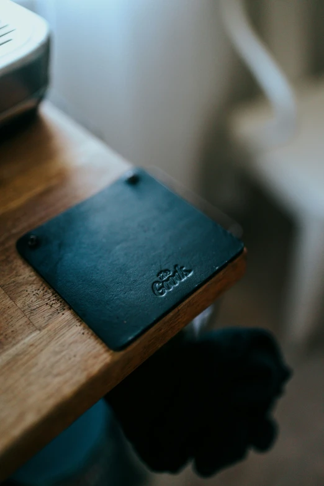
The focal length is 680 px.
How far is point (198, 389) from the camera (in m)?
0.698
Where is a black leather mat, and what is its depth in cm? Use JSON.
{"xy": [128, 255], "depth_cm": 62.1}
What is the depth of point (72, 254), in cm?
62.5
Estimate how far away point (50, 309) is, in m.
0.587
